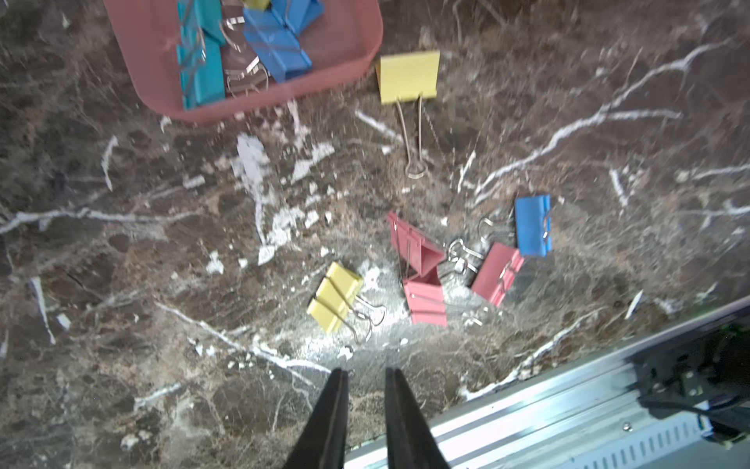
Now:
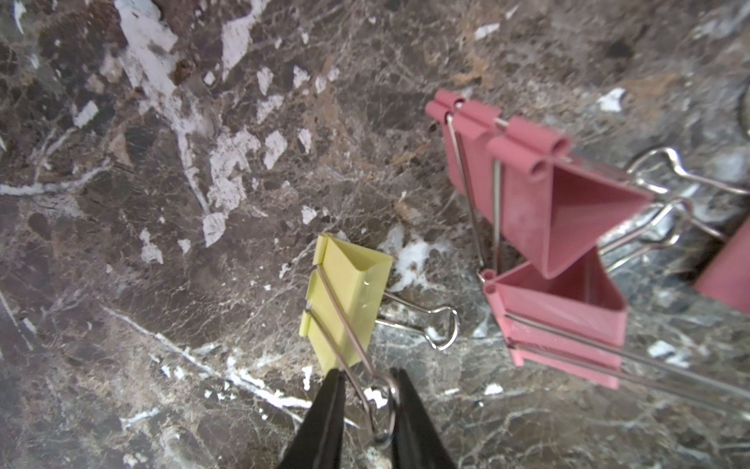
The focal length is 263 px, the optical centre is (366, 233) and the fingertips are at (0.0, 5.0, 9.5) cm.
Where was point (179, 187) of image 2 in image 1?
[249, 229]
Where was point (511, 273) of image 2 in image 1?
[412, 278]
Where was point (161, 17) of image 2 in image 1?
[263, 150]
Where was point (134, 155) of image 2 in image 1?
[222, 209]
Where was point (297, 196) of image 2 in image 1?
[319, 242]
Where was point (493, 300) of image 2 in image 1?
[405, 289]
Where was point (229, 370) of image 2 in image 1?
[253, 344]
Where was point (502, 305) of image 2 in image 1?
[408, 291]
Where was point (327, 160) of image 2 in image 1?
[337, 227]
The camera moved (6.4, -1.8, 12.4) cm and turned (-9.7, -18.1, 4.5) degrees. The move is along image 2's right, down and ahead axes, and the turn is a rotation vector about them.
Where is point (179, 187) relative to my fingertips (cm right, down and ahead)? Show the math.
In image 1: (249, 229)
Lens distortion: small
With the camera's turn undone = (249, 229) rotated by (9.7, 18.1, -4.5) degrees = (336, 191)
Shift in x = 336 − 179 = 157 px
Pixels from centre = 336 − 366 = -30 px
Depth = (focal length × move right − pixels from centre × move ahead) ÷ shift = (263 × 6.4 − (-30) × 12.4) ÷ 157 = (1683.2 − (-372)) ÷ 157 = 2055.2 ÷ 157 = 13.1 cm
Right of the camera = (x − centre x) × depth ÷ focal length = (179 − 366) × 13.1 ÷ 263 = -9.3 cm
Down from the camera = (y − centre y) × depth ÷ focal length = (187 − 233) × 13.1 ÷ 263 = -2.3 cm
From the fingertips = (right, down, depth) − fingertips = (-9.3, -2.3, 13.1) − (0.0, 5.0, 9.5) = (-9.3, -7.3, 3.6) cm
Is that point where the fingertips would close? no
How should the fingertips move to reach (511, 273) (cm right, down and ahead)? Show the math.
In image 1: (412, 278)
Lens distortion: small, but non-square pixels can throw off triangulation
Estimated depth ≈ 8.0 cm
Right of the camera = (x − centre x) × depth ÷ focal length = (511 − 366) × 8.0 ÷ 263 = 4.4 cm
Down from the camera = (y − centre y) × depth ÷ focal length = (273 − 233) × 8.0 ÷ 263 = 1.2 cm
From the fingertips = (right, down, depth) − fingertips = (4.4, 1.2, 8.0) − (0.0, 5.0, 9.5) = (4.4, -3.8, -1.5) cm
Is that point where the fingertips would close? no
